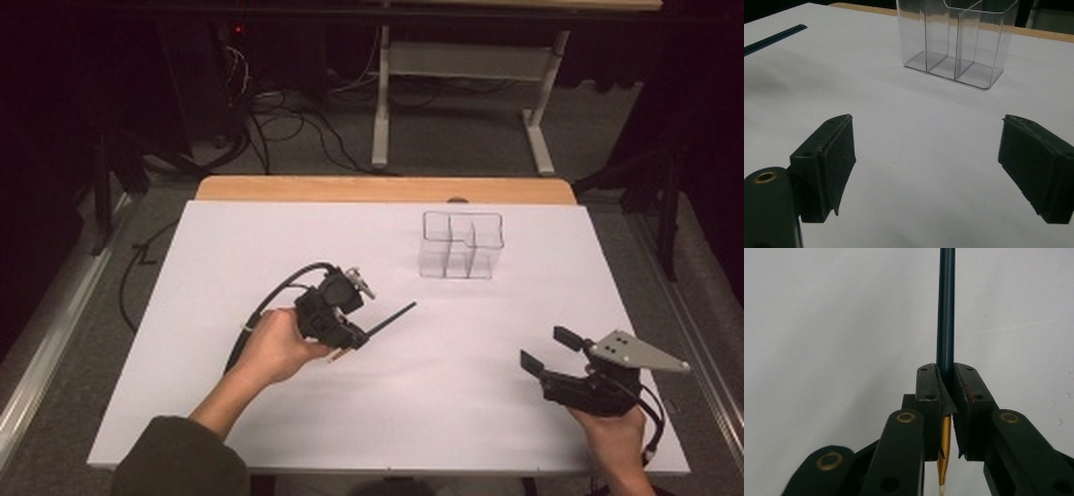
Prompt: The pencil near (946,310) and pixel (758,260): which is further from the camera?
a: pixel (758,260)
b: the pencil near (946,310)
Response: a

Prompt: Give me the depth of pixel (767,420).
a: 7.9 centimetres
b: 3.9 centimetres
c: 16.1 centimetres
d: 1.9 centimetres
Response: c

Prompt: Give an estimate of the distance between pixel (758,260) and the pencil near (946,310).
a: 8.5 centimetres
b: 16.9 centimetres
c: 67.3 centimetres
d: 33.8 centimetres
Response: b

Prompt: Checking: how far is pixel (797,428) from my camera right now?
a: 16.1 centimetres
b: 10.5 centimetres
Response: a

